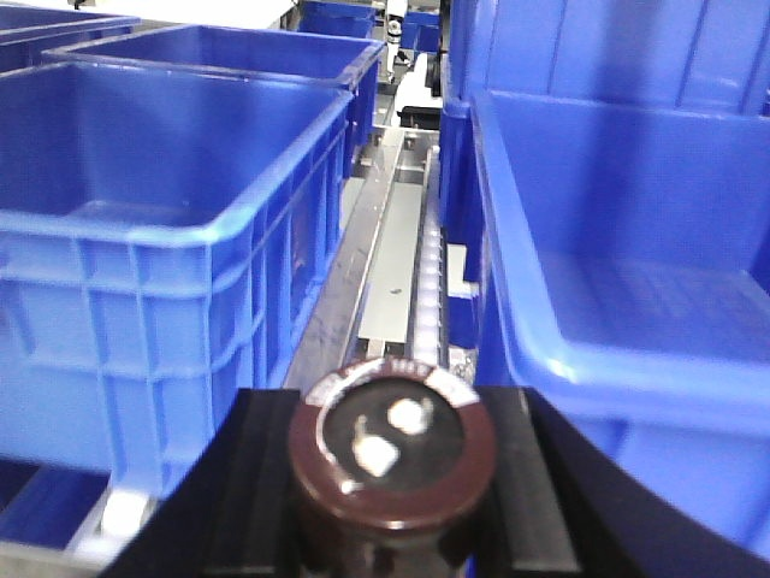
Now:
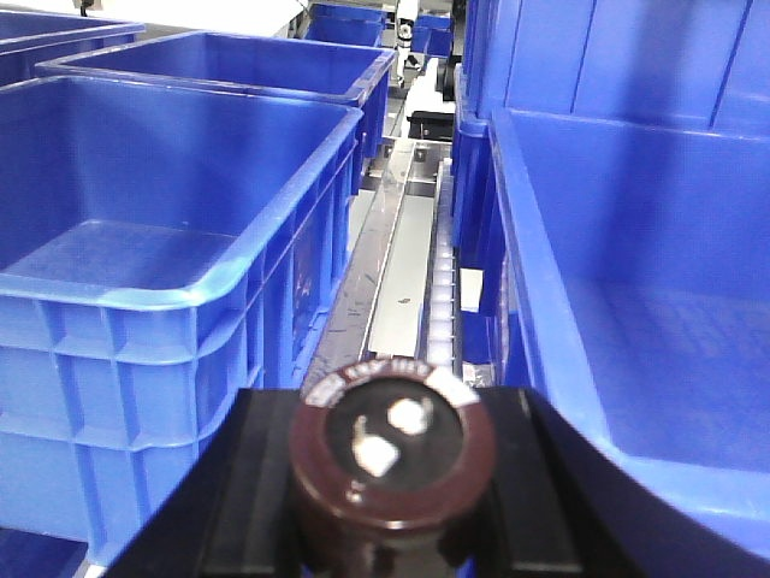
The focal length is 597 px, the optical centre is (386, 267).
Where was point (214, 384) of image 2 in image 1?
[224, 323]
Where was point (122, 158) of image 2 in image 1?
[124, 140]
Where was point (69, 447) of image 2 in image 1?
[95, 379]
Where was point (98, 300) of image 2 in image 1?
[126, 237]
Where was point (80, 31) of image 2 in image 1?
[76, 24]
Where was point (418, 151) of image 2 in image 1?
[407, 139]
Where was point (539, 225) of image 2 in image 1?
[512, 185]
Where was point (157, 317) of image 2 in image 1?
[176, 254]
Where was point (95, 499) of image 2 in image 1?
[118, 427]
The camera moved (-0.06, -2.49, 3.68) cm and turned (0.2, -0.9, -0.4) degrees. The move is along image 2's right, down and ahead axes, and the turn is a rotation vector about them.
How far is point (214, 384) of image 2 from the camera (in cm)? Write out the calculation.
Match in image 1: (224, 323)
Lens distortion: small
With the camera's turn undone = (224, 323) rotated by (-0.2, 0.9, 0.4) degrees = (234, 324)
Disparity in y = 324 − 384 = -60 px
Pixels from centre = 324 − 267 = 57 px
Depth = (focal length × move down − pixels from centre × move ahead) / disparity = (597 × (-2.49) − 57 × 3.68) / (-60) = (-1486.53 − 209.76) / (-60) = -1696.29 / (-60) = 28.3 cm
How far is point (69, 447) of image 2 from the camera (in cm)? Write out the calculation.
Match in image 1: (95, 379)
Lens distortion: small
With the camera's turn undone = (95, 379) rotated by (-0.2, 0.9, 0.4) degrees = (106, 378)
Disparity in y = 378 − 447 = -69 px
Pixels from centre = 378 − 267 = 111 px
Depth = (focal length × move down − pixels from centre × move ahead) / disparity = (597 × (-2.49) − 111 × 3.68) / (-69) = (-1486.53 − 408.48) / (-69) = -1895.01 / (-69) = 27.5 cm
